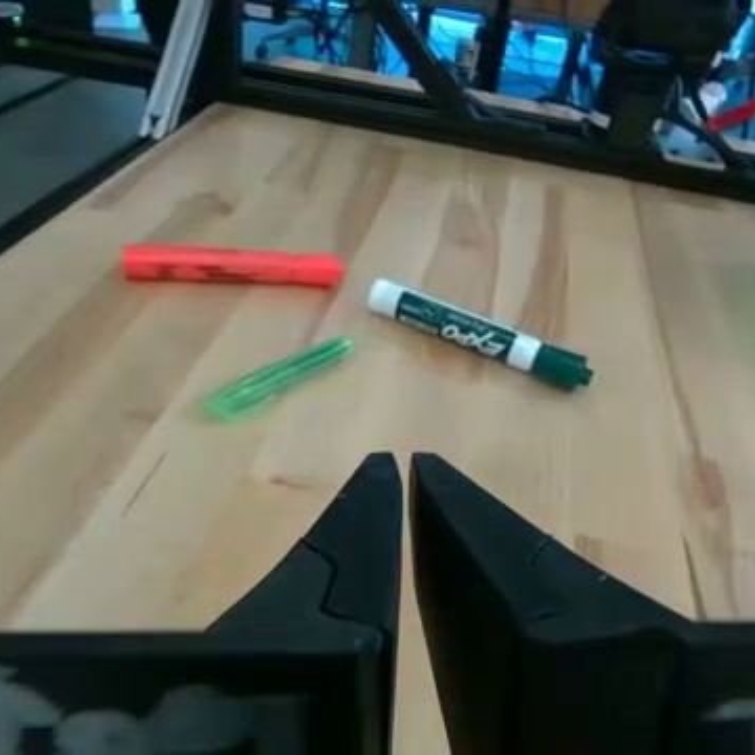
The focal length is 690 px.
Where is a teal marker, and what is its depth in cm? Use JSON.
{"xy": [477, 334], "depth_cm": 34.4}
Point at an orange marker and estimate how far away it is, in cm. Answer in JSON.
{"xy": [152, 261], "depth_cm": 36.4}
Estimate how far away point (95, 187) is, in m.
0.46
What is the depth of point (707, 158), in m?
0.57
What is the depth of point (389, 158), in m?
0.56
